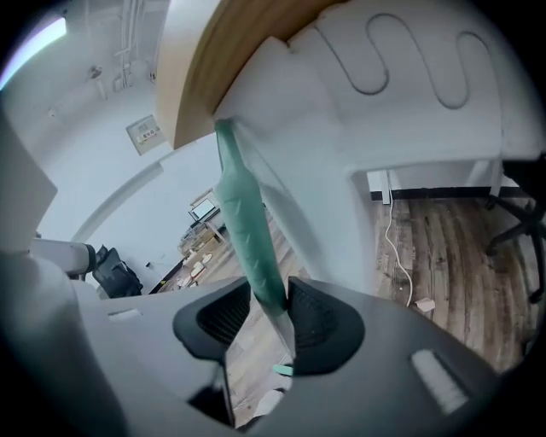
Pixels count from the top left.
> Distance of the white table leg seen at x=386, y=187 from the lens?
The white table leg seen at x=386, y=187 sits about 0.72m away.
> I'd like to know which is nearer the camera: pixel x=183, y=286 or pixel x=170, y=249.
That's pixel x=183, y=286.
> Guess how far pixel x=174, y=203 is from the lens.
1.62m.
> Which has the larger depth value, pixel x=266, y=327 or pixel x=214, y=278?
Probably pixel x=214, y=278.
> How much distance separates the camera from pixel x=175, y=224?
The depth is 1.64m.
> how far away is pixel x=266, y=327 from the white table leg seen at x=386, y=187
It's about 1.16m.
